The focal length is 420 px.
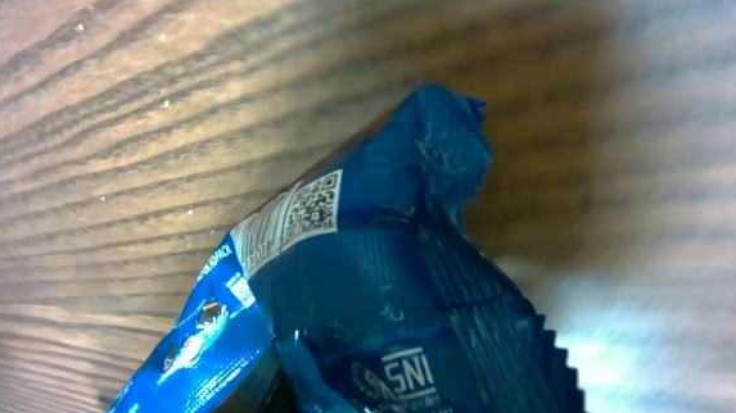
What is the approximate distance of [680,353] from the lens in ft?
0.290

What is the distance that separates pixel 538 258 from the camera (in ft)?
0.297

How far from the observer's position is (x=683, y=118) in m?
0.074

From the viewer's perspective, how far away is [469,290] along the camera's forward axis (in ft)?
0.224

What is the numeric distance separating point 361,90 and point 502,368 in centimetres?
6.0

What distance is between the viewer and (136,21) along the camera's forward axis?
0.326 feet

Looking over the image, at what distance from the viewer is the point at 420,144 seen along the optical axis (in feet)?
0.252

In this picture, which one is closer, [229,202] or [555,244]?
[555,244]

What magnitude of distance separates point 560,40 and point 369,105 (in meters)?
0.039

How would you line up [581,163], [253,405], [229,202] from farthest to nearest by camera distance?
[229,202] > [581,163] > [253,405]

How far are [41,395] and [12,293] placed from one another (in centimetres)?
5.1

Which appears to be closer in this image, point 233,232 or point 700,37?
point 700,37

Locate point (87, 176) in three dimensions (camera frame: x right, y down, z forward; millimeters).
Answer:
(-84, -9, 122)

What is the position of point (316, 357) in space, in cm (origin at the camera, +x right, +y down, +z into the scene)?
(-0.8, 2.4, 6.7)

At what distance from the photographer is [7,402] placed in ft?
0.608

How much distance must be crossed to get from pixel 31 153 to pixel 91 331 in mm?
66

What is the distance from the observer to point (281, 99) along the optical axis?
0.095 meters

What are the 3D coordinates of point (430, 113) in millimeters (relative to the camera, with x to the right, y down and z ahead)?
(12, -18, 78)

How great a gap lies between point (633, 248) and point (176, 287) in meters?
0.121

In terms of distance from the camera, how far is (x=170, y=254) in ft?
0.404

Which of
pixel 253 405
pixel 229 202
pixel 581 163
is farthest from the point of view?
pixel 229 202

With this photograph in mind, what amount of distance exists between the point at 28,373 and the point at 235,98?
0.164 metres

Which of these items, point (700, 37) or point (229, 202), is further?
point (229, 202)
